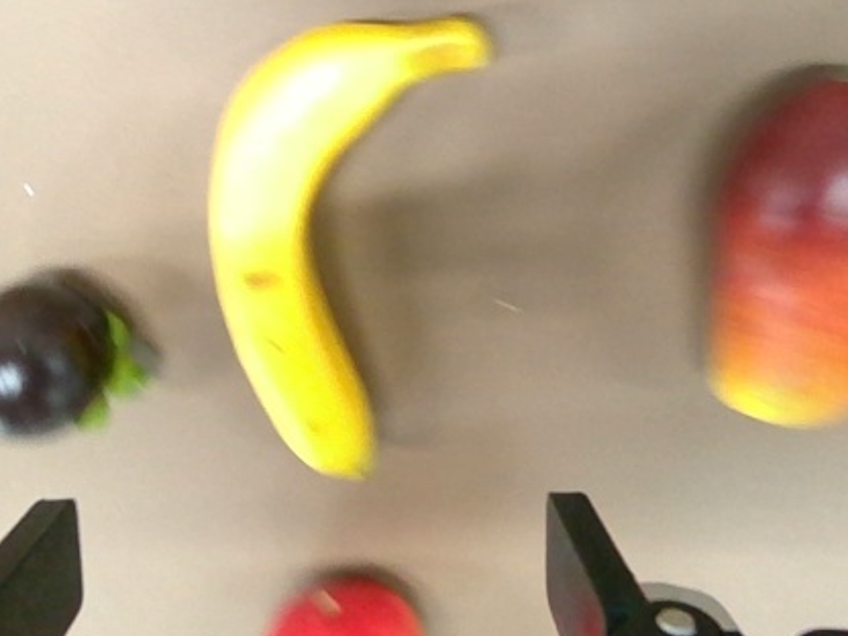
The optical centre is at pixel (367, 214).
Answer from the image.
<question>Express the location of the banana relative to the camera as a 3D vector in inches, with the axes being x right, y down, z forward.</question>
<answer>(-0.5, -1.5, 9.7)</answer>
